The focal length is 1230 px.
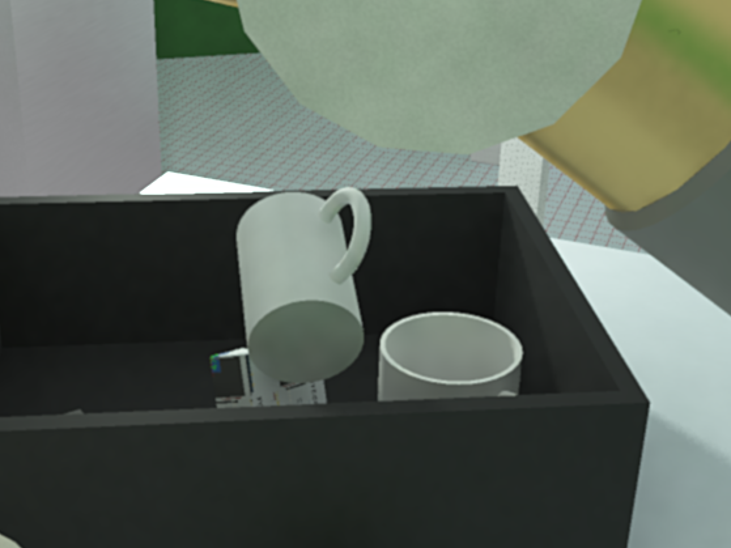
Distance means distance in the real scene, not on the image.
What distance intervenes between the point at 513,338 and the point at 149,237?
0.28m

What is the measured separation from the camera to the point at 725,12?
0.25 m

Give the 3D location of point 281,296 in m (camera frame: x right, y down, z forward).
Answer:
(-0.048, 0.013, 0.709)

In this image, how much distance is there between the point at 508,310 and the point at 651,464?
0.535 ft

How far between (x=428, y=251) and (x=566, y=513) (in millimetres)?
290

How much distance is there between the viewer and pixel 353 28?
0.24 metres

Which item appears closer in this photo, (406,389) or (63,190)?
(406,389)

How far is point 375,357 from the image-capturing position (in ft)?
3.02

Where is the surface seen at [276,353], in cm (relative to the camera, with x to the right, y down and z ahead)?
(-5.3, 4.7, 72.8)

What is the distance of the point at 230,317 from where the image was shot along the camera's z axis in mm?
929

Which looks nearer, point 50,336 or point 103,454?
point 103,454

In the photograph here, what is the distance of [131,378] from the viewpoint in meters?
0.88

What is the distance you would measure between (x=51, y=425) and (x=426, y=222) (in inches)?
14.78

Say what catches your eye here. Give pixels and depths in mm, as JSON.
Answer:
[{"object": "mug", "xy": [302, 284], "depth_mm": 713}]

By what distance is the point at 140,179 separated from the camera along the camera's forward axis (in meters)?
2.42

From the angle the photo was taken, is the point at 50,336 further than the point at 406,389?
Yes

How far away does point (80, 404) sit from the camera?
33.49 inches

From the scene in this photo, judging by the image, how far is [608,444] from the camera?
667 mm
